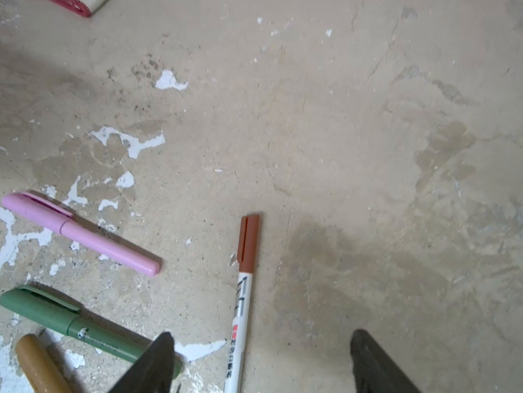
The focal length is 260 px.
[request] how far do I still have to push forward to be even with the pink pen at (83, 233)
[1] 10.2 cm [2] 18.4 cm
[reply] 1
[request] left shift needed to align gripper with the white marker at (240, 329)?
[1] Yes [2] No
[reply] 1
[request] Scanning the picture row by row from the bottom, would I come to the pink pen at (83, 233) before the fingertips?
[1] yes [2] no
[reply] 2
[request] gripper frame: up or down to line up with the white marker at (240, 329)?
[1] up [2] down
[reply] 2
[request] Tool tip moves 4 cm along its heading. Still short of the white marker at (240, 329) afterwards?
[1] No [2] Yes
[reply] 2
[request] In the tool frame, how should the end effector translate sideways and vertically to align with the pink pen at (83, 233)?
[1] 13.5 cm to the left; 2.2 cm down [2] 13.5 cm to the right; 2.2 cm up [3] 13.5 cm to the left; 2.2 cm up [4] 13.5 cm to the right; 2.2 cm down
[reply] 1
